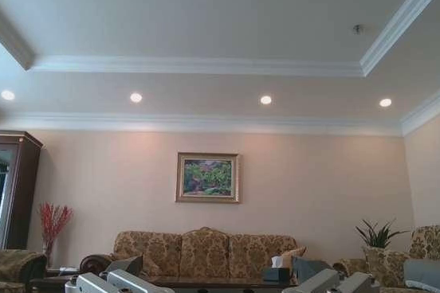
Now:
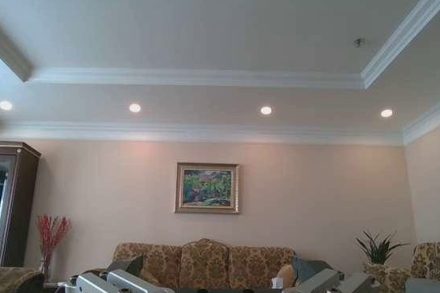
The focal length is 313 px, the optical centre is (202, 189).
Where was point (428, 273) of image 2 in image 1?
[426, 255]
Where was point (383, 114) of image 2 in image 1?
[381, 103]
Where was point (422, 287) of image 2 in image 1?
[419, 267]
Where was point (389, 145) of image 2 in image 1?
[388, 135]
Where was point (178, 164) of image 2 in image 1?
[179, 154]
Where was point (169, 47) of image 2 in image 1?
[170, 34]
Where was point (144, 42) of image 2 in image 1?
[145, 29]
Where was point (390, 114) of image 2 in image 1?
[389, 103]
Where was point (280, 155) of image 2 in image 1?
[280, 145]
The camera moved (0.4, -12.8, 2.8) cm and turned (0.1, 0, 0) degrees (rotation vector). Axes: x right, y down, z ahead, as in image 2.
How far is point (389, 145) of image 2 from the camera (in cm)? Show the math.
Match in image 1: (388, 135)
Lens distortion: small
Without the rotation = (388, 135) rotated by (-0.1, 0, 0) degrees = (388, 136)
Disparity in y = 136 - 145 = -9 px, too small to triangulate
Depth by eye ≈ 401.4 cm
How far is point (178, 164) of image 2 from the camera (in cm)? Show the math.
Match in image 1: (179, 154)
Lens distortion: small
Without the rotation = (179, 154) rotated by (-0.1, 0, 0) degrees = (179, 155)
Disparity in y = 155 - 164 = -9 px, too small to triangulate
Depth by eye ≈ 391.7 cm
